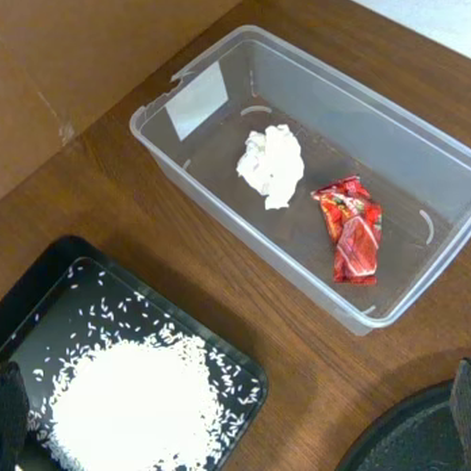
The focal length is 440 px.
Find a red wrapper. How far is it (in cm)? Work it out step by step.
Pixel: (352, 213)
Opposite edges: (341, 180), (367, 284)
Apparent size = √((367 − 341)² + (284 − 180)²) = 107 px
Physical size ≈ 11.1 cm
Distance from the camera = focal length × physical size / apparent size = 440 × 11.1 / 107 = 45.6 cm
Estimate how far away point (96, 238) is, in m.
0.499
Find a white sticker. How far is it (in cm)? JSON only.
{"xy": [202, 98], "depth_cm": 50.7}
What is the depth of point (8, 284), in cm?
48.4
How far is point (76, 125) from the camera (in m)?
0.555
